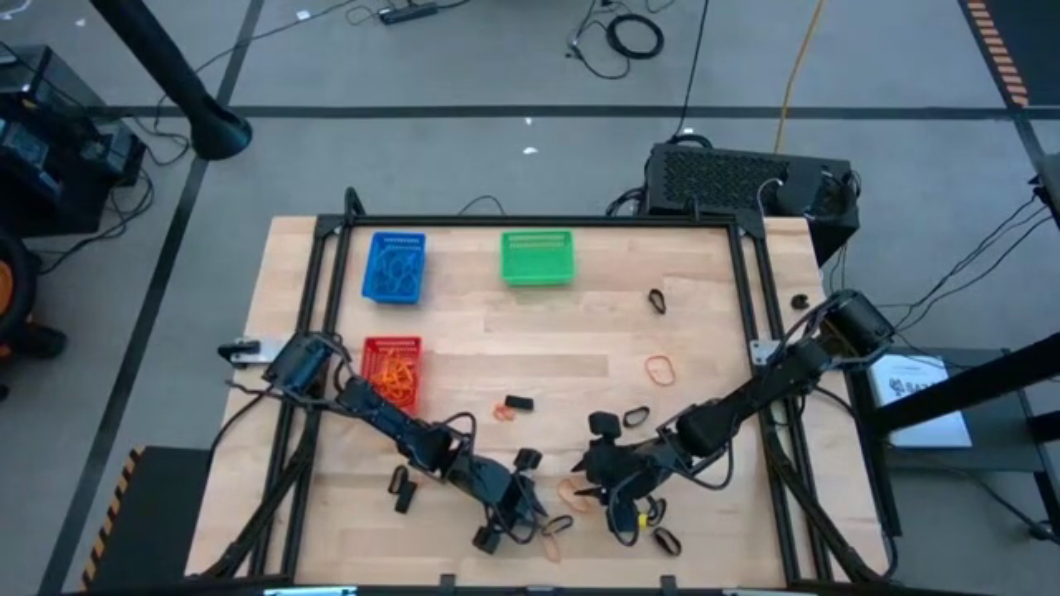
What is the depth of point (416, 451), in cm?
78.9
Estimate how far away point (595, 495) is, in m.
0.842
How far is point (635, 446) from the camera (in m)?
0.813
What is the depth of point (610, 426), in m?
0.868
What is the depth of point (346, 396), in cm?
68.7
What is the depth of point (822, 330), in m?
0.723
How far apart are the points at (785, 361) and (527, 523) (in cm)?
50.0
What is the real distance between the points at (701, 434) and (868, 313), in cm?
26.3
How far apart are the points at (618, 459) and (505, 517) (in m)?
0.217
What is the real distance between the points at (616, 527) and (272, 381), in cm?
52.6
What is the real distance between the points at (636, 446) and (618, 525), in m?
0.119
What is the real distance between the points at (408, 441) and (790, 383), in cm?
53.0
